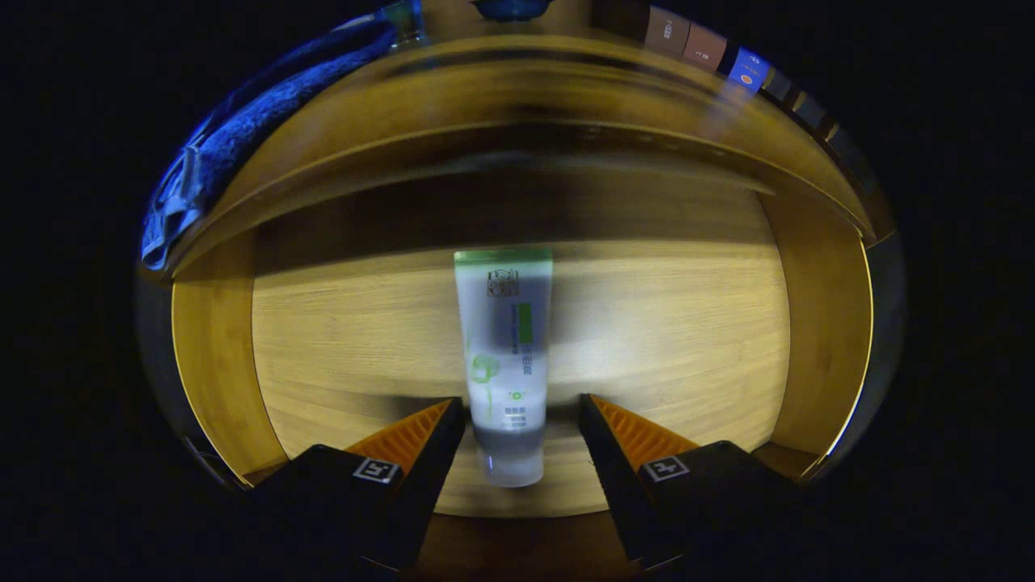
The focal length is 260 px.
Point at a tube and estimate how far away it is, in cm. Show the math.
Position in the image: (504, 336)
Edges: (466, 367), (547, 367)
Size in the image = 547 − 466 = 81 px
True size ≈ 3.8 cm
Depth = focal length × true size ÷ size in the image = 260 × 3.8 ÷ 81 = 12.2 cm
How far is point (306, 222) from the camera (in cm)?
14.8
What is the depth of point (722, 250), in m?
0.147
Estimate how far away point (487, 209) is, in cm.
14.6
